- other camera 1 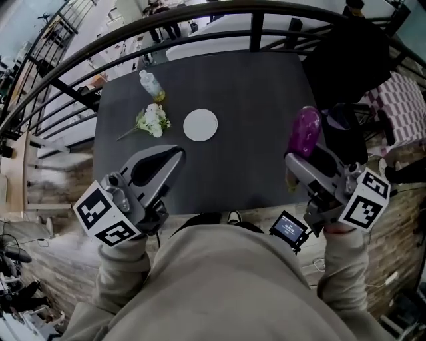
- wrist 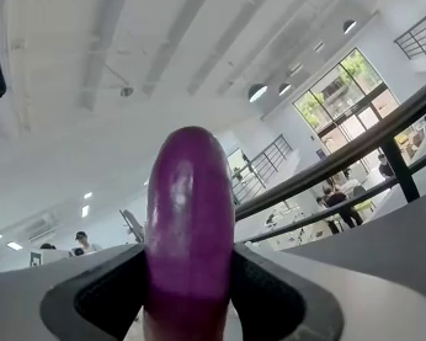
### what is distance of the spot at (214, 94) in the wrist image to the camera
Maybe 19.5 ft.

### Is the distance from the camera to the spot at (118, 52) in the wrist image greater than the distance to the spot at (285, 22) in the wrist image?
no

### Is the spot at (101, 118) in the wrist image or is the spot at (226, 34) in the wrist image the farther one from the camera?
I think the spot at (226, 34) in the wrist image.

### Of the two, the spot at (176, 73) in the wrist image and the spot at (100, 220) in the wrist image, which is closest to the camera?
The spot at (176, 73) in the wrist image is closer.

